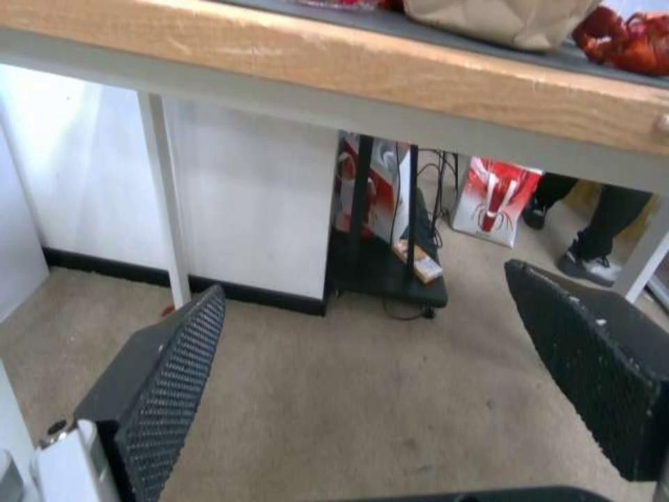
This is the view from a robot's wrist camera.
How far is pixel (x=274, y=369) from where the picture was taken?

Roughly 0.922 m from the viewpoint.

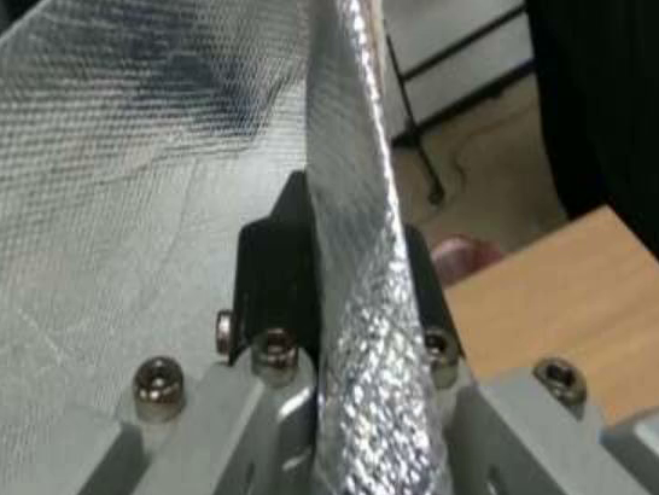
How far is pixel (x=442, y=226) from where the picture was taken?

Roughly 2.220 m from the viewpoint.

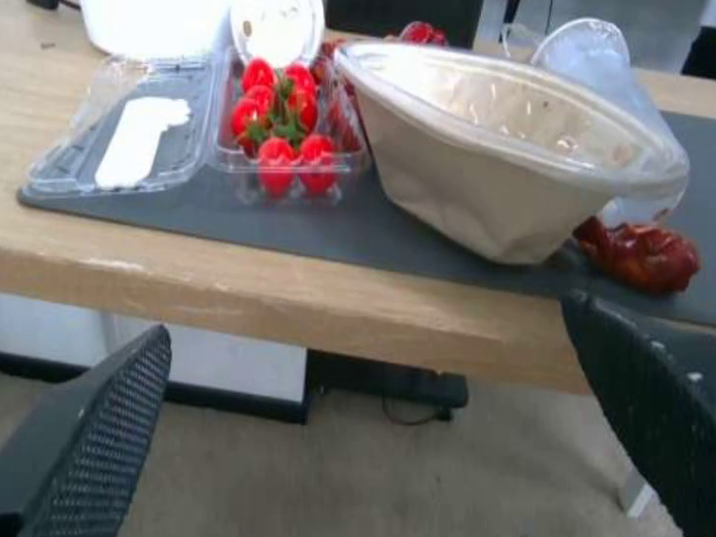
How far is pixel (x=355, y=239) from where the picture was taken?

Roughly 0.269 m from the viewpoint.

